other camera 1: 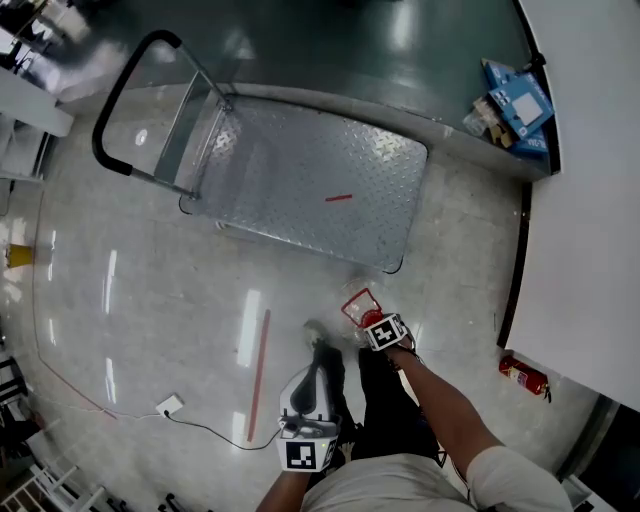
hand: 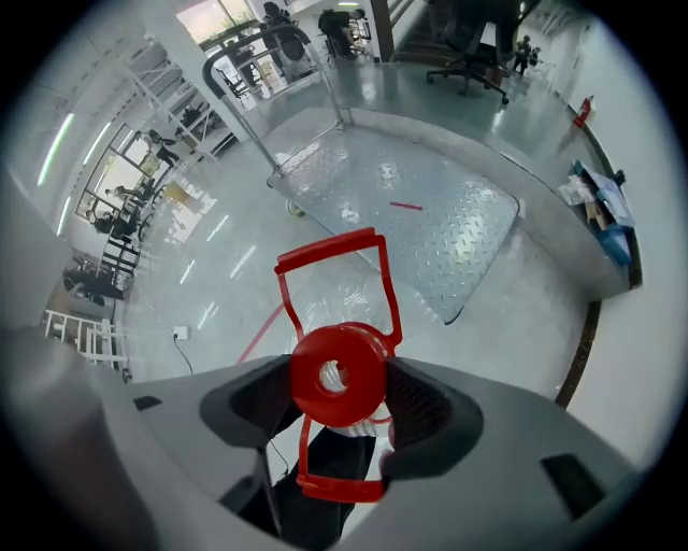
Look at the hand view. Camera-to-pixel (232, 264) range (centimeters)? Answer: ~94.0 cm
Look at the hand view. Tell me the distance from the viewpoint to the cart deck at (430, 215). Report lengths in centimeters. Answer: ~51.6 cm
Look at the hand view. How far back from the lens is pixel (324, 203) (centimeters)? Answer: ~63.4 cm
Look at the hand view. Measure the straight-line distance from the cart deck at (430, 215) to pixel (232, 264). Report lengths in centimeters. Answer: ~112.0 cm
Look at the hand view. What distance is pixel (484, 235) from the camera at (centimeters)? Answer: ~44.8 cm
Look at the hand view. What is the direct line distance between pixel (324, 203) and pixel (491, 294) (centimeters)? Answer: ~79.9 cm
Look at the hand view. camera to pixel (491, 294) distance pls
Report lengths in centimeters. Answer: ~53.8 cm
